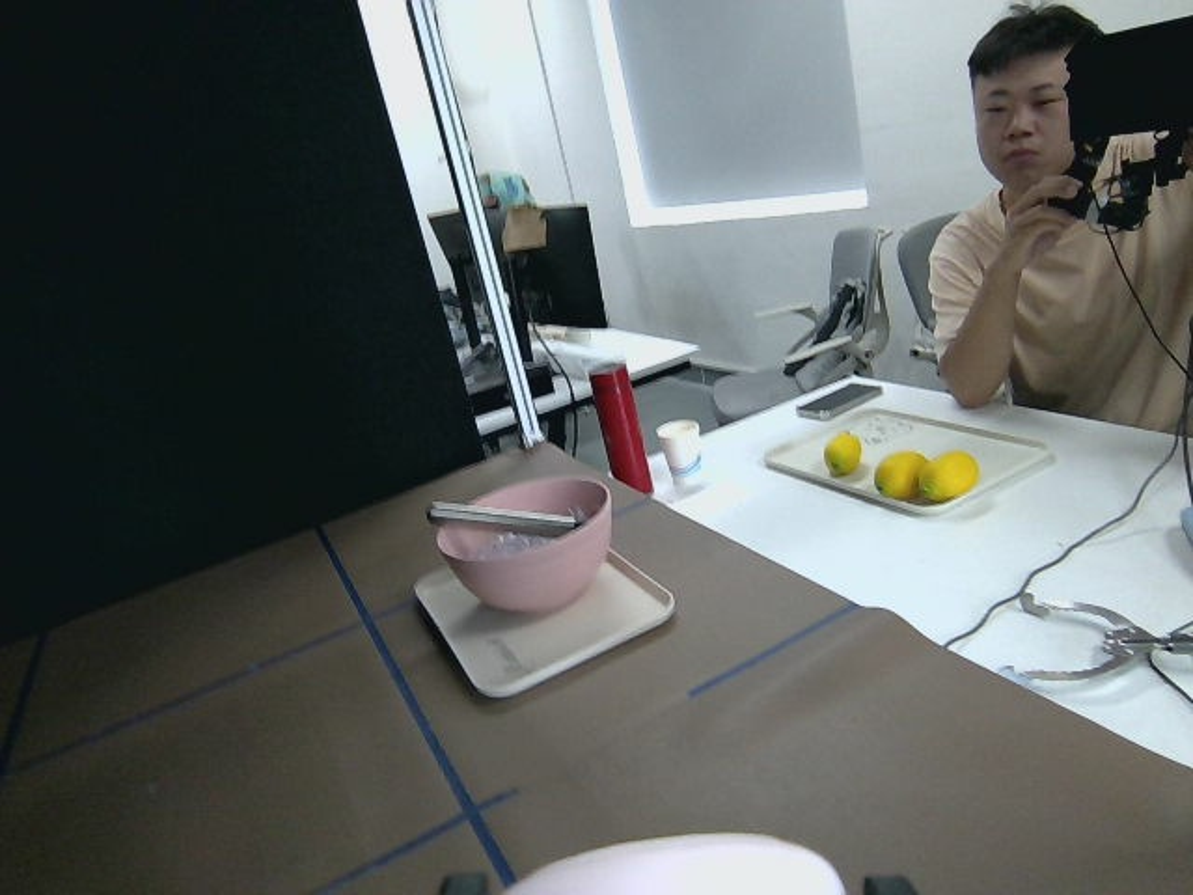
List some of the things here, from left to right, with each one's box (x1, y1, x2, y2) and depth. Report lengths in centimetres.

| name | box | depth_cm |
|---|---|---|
| beige tray | [414, 550, 675, 697] | 87.6 |
| metal tongs | [427, 502, 582, 537] | 93.5 |
| pink bowl | [436, 477, 611, 612] | 87.5 |
| red cylinder | [589, 364, 652, 494] | 136.0 |
| white paper cup | [656, 420, 701, 479] | 142.8 |
| beige tray | [764, 410, 1051, 515] | 125.3 |
| smartphone | [796, 382, 882, 420] | 164.4 |
| yellow lemon | [824, 431, 861, 475] | 130.8 |
| yellow lemon | [874, 451, 928, 500] | 119.5 |
| yellow lemon | [919, 451, 980, 502] | 115.2 |
| metal tongs | [1010, 593, 1193, 681] | 81.7 |

